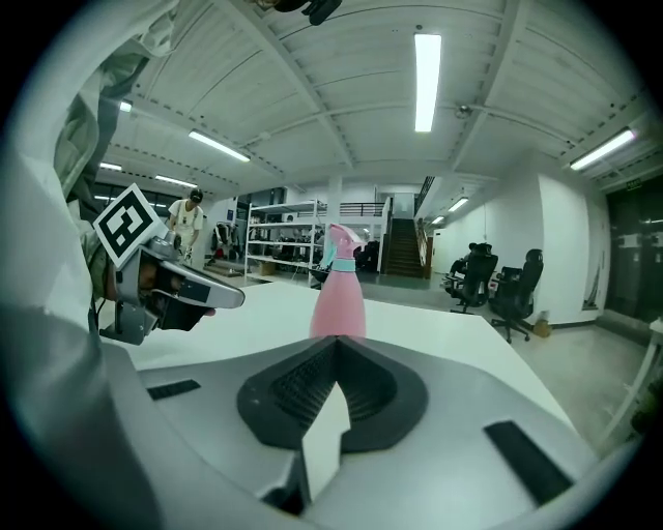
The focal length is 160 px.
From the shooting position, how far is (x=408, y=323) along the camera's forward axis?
35.7 cm

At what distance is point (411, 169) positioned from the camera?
2642 millimetres

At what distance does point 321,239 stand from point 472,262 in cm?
267.4

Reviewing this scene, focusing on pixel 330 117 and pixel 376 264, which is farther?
pixel 376 264

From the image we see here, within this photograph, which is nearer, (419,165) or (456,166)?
(456,166)

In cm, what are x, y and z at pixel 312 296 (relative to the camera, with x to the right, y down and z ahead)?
(-7.8, 12.4, 53.5)

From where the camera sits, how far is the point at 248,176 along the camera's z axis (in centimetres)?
341.5

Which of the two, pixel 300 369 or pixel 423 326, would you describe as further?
pixel 423 326

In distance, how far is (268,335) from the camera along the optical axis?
0.284 metres

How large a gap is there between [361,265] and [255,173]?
388.7 centimetres

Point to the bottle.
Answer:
(339,299)

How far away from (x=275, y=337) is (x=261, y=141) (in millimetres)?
3271

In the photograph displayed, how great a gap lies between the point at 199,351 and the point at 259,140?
3270 mm

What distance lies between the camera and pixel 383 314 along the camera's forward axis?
0.414m

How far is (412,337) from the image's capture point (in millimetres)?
286

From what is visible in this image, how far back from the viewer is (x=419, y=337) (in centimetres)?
28.6

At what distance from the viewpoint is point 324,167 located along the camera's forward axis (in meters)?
3.182

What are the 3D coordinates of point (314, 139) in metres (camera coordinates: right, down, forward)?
(-0.348, -2.107, 2.283)
